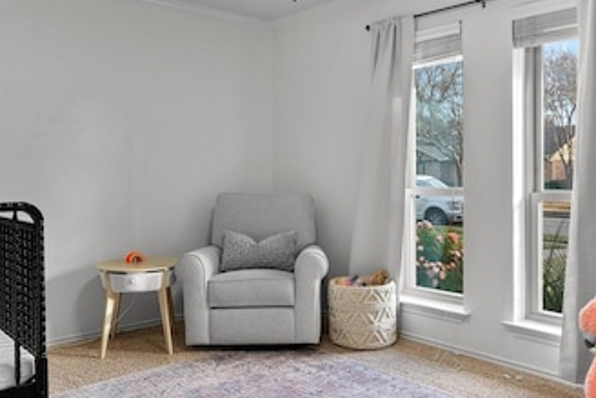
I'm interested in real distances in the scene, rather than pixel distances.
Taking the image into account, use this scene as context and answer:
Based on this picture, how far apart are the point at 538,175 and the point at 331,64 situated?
1.74 metres

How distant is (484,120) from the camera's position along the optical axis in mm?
3588

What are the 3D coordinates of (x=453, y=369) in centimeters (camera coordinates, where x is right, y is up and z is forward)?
(87, -95, 350)

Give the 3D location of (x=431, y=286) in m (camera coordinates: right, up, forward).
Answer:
(0.89, -0.57, 4.12)

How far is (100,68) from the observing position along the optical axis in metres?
4.17

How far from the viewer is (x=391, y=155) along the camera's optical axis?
406 cm

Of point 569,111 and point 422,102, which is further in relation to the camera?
point 422,102

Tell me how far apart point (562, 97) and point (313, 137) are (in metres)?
1.90

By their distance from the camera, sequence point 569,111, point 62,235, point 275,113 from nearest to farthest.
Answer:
point 569,111 → point 62,235 → point 275,113

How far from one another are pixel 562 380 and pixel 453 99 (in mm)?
1780

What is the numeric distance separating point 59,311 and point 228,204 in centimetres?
132

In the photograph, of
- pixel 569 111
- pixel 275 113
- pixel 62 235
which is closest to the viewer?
pixel 569 111

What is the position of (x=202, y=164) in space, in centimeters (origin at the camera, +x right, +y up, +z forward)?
(-73, 27, 473)

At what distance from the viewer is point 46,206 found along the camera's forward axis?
3.98m

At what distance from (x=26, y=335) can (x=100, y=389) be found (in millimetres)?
804

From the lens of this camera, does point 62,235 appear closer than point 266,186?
Yes

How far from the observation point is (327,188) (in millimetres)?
4620

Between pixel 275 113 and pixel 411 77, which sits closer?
pixel 411 77

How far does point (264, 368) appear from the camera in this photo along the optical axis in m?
3.55

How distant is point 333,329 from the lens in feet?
13.0

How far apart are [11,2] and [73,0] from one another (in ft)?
1.28

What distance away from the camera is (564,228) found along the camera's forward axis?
342cm

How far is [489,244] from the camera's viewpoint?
361cm
